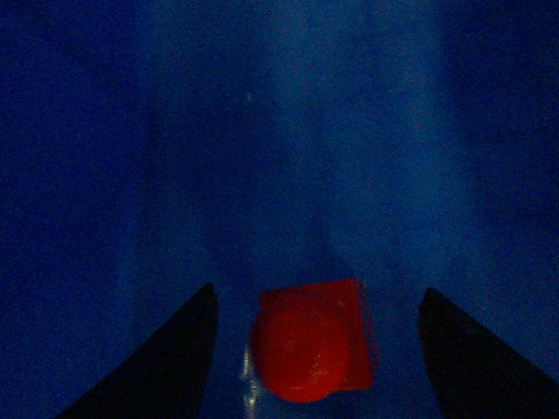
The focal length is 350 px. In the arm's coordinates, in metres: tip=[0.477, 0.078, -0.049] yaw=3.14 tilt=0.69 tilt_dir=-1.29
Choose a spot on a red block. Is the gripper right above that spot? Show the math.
Red block: at (310, 345)
Going straight down, the gripper lands at: (316, 295)
Gap right in the picture: about 0.000 m
Gap up in the picture: about -0.012 m
Picture right, in the arm's axes = (cos(yaw), sin(yaw)) = (cos(3.14), sin(3.14)) = (-1.000, 0.002)
Picture up, in the arm's axes = (-sin(yaw), cos(yaw)) = (-0.002, -1.000)
Move = gap right * picture right + gap up * picture up = 0.000 * (-1.000, 0.002) + (-0.012) * (-0.002, -1.000) = (0.000, 0.012) m
Goal = tip + move = (0.477, 0.078) + (0.000, 0.012) = (0.477, 0.090) m
Distance to move = sqrt(0.000^2 + 0.012^2) = 0.012 m
Lined up (within 0.02 m)? 0.012 < 0.02, so yes
